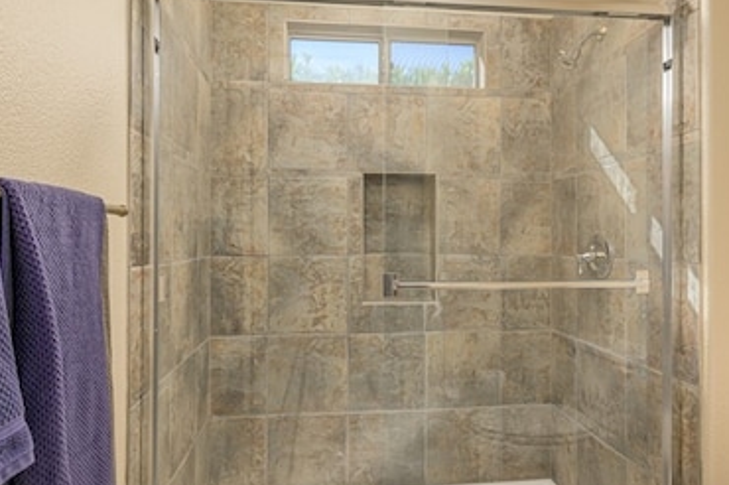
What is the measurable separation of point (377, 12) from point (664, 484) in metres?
1.66

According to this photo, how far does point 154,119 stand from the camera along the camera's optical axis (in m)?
1.45

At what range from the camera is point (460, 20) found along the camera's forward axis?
5.22 ft

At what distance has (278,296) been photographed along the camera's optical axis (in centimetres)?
191

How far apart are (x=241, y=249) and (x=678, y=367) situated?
147 cm

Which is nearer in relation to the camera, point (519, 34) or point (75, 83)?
point (75, 83)

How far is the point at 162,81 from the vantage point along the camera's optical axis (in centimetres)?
148

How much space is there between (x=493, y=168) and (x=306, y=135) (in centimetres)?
65

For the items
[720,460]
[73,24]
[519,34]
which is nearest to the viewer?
[73,24]

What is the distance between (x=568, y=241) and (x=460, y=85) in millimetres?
631

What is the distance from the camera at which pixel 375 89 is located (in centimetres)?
170

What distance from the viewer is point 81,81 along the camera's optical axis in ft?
3.49

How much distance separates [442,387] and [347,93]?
105 centimetres

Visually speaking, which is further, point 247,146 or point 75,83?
point 247,146

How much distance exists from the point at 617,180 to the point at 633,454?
0.88m

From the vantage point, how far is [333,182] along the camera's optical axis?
1758 millimetres

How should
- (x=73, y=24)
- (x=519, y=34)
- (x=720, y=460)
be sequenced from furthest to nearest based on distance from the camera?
(x=519, y=34) > (x=720, y=460) > (x=73, y=24)

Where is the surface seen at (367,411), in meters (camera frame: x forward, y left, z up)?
(1.81, -0.01, -0.59)

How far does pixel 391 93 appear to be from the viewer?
1.68 m

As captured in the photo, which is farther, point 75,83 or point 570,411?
point 570,411

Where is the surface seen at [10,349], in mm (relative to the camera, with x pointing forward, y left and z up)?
(609, 407, -124)

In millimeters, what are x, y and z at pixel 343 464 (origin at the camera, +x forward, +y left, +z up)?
(1926, 73, -823)

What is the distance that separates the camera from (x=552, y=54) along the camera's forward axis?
5.57 ft
